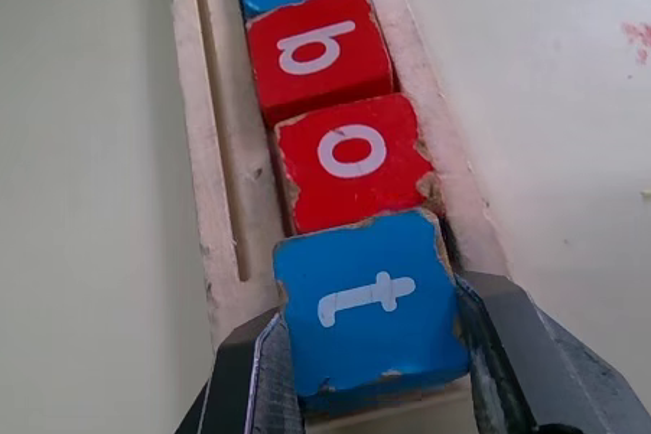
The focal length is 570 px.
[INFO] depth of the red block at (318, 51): 12.6 cm.
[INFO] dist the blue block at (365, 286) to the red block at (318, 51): 6.0 cm.
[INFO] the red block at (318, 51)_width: 2.9 cm.
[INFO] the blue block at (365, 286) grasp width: 2.9 cm.
